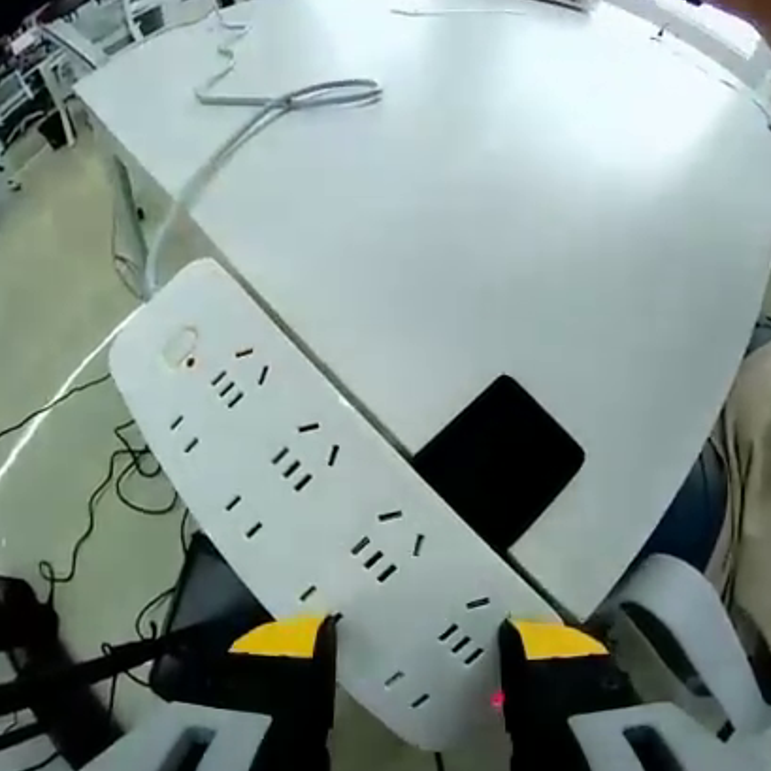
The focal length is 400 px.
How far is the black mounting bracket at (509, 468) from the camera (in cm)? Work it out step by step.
Real size ≈ 4.9 cm
Edge pixels: (457, 416), (546, 505)
Size in pixels = √((546 − 457)² + (505 − 416)²) = 126 px
Depth = focal length × real size / size in pixels = 400 × 4.9 / 126 = 15.6 cm
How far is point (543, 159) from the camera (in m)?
0.208
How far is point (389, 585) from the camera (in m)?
0.125
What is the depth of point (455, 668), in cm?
11.8
